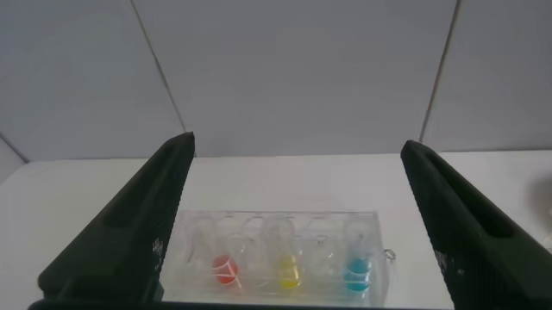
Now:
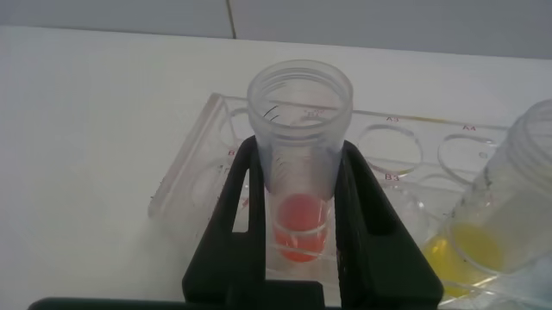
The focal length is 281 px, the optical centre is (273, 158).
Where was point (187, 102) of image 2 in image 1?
hidden
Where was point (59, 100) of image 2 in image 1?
[86, 213]
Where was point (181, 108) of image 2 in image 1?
hidden
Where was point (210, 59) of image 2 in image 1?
hidden
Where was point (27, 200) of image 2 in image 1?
hidden
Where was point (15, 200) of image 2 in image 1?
hidden
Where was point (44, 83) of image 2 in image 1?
[74, 203]
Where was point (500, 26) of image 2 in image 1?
[338, 141]
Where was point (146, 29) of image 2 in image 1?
[137, 157]
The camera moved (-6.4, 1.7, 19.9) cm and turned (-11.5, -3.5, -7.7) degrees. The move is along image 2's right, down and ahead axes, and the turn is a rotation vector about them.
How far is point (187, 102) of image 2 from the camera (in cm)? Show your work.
In image 1: hidden, so can't triangulate
Depth by eye ≈ 27.5 cm
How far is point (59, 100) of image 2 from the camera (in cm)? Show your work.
In image 1: (86, 213)
Lens distortion: small
Without the rotation = (86, 213) rotated by (11.5, 3.5, 7.7) degrees = (110, 132)
Disparity in x = 110 - 59 = 51 px
Pixels from centre = 110 - 273 = -163 px
Depth = (focal length · move right - pixels from centre · move ahead) / disparity = (281 · (-6.4) - (-163) · 19.9) / 51 = (-1798.4 - (-3243.7)) / 51 = 1445.3 / 51 = 28.3 cm
